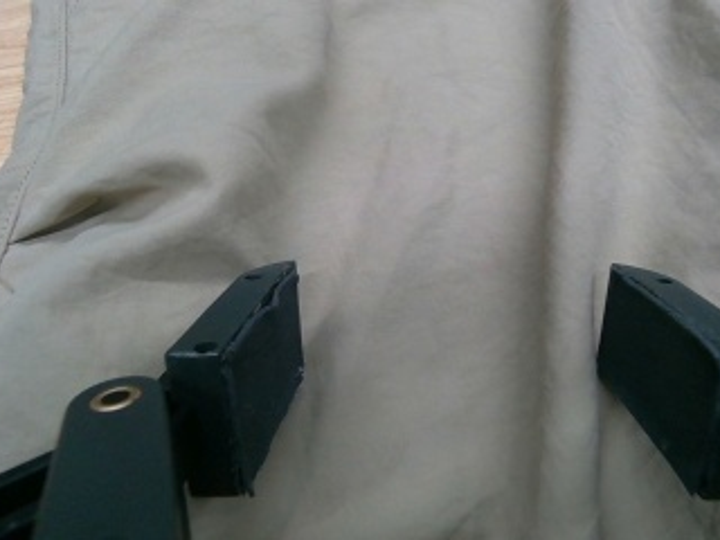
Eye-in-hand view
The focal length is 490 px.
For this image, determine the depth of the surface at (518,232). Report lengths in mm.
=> 120 mm
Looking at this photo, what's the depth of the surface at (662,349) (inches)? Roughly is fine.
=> 3 in
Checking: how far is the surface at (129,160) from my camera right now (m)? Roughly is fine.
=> 0.13 m
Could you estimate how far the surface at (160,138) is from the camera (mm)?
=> 136 mm
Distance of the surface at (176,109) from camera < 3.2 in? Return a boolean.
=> false
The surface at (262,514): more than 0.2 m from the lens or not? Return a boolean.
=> false
